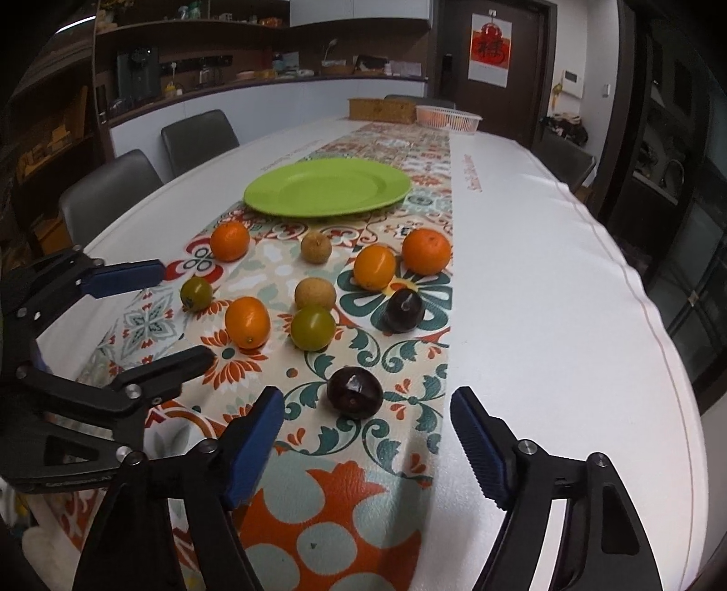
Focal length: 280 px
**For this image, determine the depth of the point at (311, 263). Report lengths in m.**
about 0.242 m

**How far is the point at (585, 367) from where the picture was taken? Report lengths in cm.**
about 16.8 cm

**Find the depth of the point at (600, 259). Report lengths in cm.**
about 28.2 cm

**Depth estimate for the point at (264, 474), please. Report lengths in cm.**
about 12.1 cm

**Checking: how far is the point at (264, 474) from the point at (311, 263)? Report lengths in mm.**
about 176 mm

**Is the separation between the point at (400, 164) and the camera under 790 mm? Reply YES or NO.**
YES

